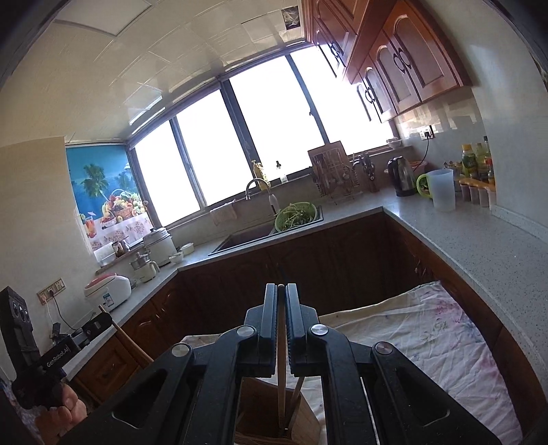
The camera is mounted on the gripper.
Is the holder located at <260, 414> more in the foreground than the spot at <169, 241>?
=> Yep.
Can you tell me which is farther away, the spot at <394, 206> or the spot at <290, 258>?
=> The spot at <290, 258>.
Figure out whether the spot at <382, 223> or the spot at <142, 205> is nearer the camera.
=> The spot at <382, 223>.
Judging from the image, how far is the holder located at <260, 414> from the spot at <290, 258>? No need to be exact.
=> 3 ft.
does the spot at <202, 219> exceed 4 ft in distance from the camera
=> Yep.
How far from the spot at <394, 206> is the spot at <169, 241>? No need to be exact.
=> 6 ft.
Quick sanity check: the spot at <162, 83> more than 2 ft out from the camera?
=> Yep.
